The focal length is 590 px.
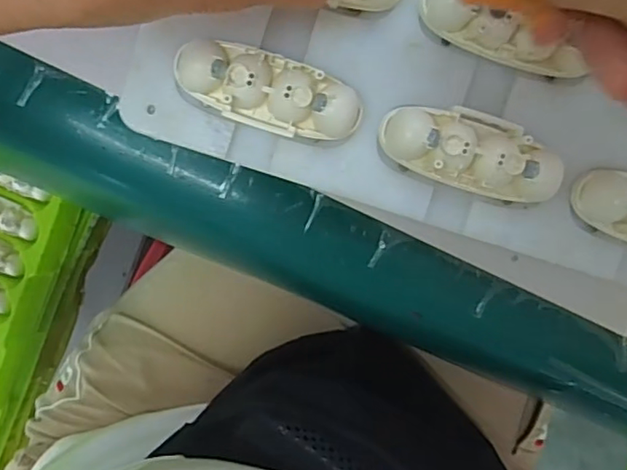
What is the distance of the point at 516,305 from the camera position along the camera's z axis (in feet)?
0.783

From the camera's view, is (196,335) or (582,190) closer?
(582,190)

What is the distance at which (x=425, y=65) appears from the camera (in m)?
0.205

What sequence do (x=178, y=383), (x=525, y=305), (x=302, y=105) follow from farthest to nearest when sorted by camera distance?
1. (x=178, y=383)
2. (x=525, y=305)
3. (x=302, y=105)

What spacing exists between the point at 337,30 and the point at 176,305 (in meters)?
0.241

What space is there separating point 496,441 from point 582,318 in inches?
8.25

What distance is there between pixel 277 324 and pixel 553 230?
0.208 metres

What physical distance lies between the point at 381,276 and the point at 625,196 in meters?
0.090

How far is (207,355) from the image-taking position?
1.225ft

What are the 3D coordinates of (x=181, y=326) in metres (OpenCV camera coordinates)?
(-0.086, 0.059, 0.380)

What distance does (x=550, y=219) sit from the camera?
0.215 m

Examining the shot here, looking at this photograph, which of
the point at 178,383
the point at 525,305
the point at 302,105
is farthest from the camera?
the point at 178,383

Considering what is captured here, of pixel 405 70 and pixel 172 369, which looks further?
pixel 172 369

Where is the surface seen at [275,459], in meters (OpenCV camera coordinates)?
(-0.019, 0.110, 0.292)

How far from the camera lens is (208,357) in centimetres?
37.3

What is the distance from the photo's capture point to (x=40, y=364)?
1.612ft

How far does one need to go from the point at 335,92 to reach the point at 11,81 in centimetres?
12.1

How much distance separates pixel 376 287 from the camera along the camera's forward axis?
238mm

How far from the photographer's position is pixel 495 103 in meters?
0.210

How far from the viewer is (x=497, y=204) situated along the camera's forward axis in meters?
0.214

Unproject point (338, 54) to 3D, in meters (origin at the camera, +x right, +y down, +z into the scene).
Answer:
(0.009, -0.063, 0.202)

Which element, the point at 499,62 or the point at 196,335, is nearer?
the point at 499,62

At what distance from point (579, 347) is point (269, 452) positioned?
0.152m
